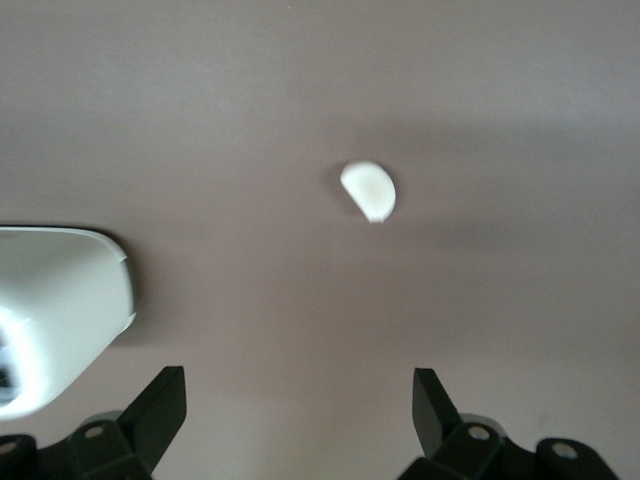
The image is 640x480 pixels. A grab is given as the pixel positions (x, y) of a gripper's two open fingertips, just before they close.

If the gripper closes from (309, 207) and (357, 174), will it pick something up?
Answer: No

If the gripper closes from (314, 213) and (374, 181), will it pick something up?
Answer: No

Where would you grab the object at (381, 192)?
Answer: [[347, 203], [394, 168]]

